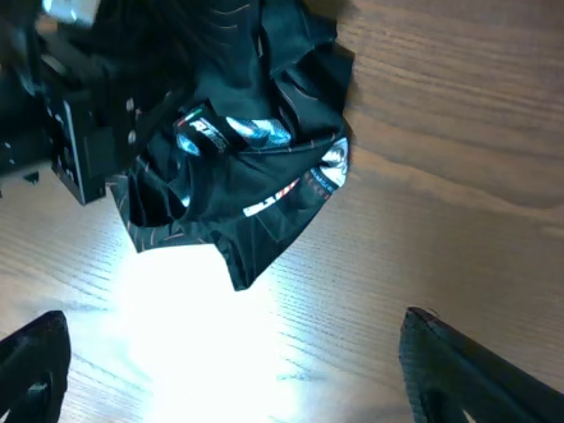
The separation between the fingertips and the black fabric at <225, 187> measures 21 cm.
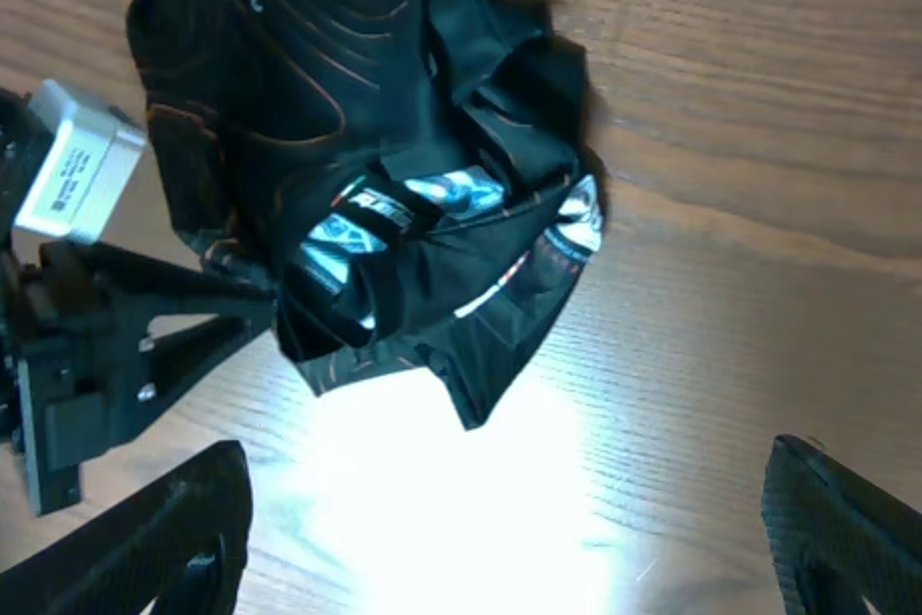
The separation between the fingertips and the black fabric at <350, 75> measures 23 cm.
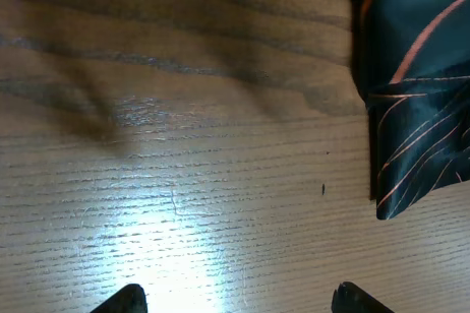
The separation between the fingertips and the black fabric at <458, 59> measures 15 cm.
